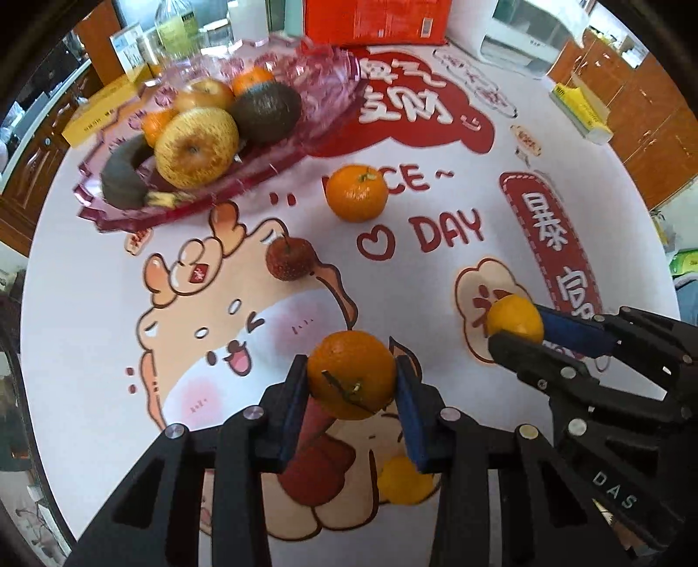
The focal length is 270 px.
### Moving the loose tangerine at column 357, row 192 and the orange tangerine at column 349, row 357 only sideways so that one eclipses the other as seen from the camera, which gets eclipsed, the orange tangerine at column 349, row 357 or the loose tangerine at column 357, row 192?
the loose tangerine

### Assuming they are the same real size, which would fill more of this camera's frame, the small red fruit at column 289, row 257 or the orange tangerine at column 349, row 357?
the orange tangerine

